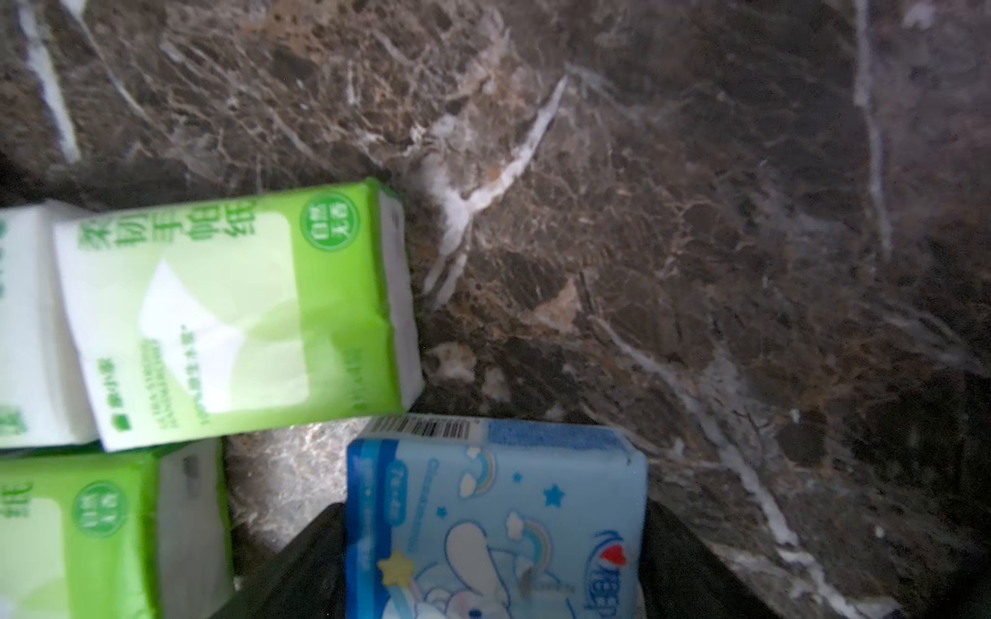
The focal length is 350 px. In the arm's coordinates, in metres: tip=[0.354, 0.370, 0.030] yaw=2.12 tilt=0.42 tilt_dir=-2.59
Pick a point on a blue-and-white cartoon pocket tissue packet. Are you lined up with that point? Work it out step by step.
Blue-and-white cartoon pocket tissue packet: at (497, 510)
Spot straight below the gripper: (492, 514)
Offset right in the image: about 0.001 m
Offset up in the image: about 0.010 m
Image right, in the arm's axes = (cos(yaw), sin(yaw)) = (cos(2.12), sin(2.12)) = (-0.522, 0.853)
Image up, in the arm's axes = (-sin(yaw), cos(yaw)) = (-0.853, -0.522)
Move = offset right * image right + offset up * image up = 0.001 * (-0.522, 0.853) + 0.010 * (-0.853, -0.522) = (-0.009, -0.004) m
Goal = tip + move = (0.354, 0.370) + (-0.009, -0.004) = (0.345, 0.366) m
Distance to move = sqrt((-0.009)^2 + (-0.004)^2) = 0.010 m
Lined up (within 0.02 m)? 0.010 < 0.02, so yes
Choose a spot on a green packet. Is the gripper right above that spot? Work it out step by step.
Green packet: at (239, 306)
Spot straight below the gripper: (492, 514)
Offset right in the image: about -0.054 m
Offset up in the image: about 0.053 m
Image right, in the arm's axes = (cos(yaw), sin(yaw)) = (cos(2.12), sin(2.12)) = (-0.522, 0.853)
Image up, in the arm's axes = (-sin(yaw), cos(yaw)) = (-0.853, -0.522)
Move = offset right * image right + offset up * image up = -0.054 * (-0.522, 0.853) + 0.053 * (-0.853, -0.522) = (-0.017, -0.074) m
Goal = tip + move = (0.354, 0.370) + (-0.017, -0.074) = (0.337, 0.296) m
Distance to move = sqrt((-0.017)^2 + (-0.074)^2) = 0.076 m
Lined up (within 0.02 m)? 0.076 >= 0.02, so no
